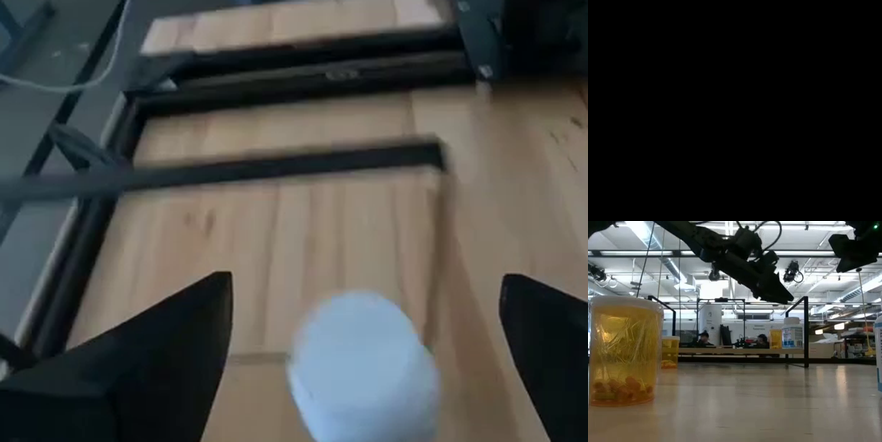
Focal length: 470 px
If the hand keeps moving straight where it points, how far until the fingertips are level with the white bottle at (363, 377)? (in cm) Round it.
2 centimetres
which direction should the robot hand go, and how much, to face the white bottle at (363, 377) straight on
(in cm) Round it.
0 centimetres left and 4 centimetres down
